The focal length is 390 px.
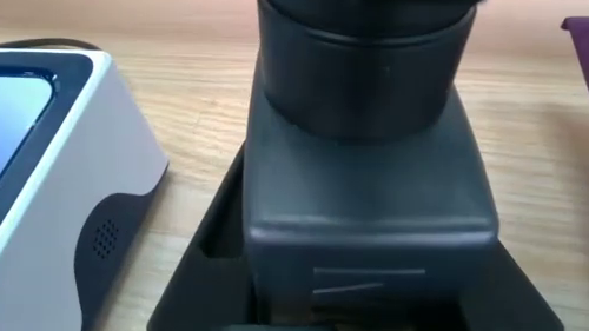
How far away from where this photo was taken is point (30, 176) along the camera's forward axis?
0.119 metres

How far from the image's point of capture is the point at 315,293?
0.068 meters

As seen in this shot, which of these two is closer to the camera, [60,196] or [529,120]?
[60,196]

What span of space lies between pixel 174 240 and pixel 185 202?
22 millimetres

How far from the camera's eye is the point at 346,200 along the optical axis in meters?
0.061

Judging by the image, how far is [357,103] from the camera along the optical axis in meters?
0.061

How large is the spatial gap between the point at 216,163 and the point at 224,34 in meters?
0.137

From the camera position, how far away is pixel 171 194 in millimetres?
200

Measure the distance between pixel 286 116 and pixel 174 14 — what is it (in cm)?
30.2

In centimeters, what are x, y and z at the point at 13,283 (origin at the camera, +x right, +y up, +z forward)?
(-7.9, -3.3, 11.0)

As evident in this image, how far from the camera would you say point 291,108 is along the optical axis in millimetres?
67

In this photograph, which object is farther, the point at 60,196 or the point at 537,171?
the point at 537,171

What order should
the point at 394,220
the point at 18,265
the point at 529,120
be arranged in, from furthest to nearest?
the point at 529,120
the point at 18,265
the point at 394,220

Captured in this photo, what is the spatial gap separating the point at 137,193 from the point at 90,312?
49mm

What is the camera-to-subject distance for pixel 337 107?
62 millimetres

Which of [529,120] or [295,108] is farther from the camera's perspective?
[529,120]

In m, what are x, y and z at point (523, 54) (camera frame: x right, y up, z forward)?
(0.152, 0.074, 0.247)

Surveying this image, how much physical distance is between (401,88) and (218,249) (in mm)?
51

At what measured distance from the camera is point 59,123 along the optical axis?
0.429 ft

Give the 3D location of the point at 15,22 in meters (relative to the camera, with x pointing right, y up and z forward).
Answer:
(-0.242, 0.124, 0.334)

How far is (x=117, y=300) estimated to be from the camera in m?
0.163

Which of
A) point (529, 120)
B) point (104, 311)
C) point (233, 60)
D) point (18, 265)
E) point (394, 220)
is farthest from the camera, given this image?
point (233, 60)

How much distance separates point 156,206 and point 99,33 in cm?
19.8
